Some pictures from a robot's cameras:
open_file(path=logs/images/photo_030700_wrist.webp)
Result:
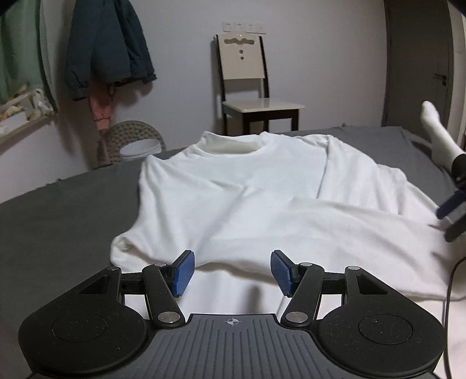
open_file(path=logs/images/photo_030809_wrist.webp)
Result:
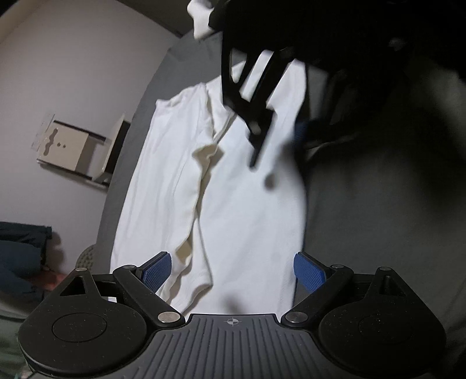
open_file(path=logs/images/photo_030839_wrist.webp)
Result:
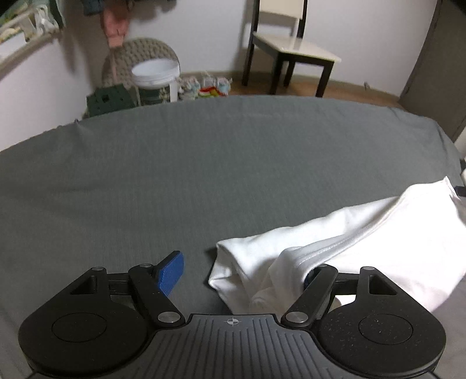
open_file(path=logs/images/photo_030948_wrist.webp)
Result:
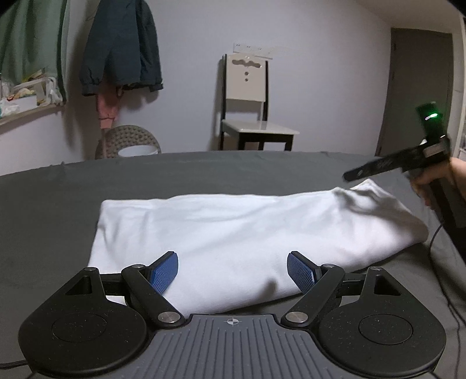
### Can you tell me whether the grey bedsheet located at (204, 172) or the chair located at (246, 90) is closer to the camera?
grey bedsheet

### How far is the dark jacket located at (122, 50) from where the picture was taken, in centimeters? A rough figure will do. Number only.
78

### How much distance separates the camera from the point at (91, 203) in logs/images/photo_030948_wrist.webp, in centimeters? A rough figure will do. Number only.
28

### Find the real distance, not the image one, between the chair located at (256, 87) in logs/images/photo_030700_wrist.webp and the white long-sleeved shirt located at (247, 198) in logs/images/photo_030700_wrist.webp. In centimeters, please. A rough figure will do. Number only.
144

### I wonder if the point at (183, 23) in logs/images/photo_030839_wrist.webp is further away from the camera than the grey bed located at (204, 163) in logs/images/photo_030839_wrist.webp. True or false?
True

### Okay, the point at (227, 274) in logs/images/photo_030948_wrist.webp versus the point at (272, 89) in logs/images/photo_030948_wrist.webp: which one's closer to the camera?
point at (227, 274) in logs/images/photo_030948_wrist.webp

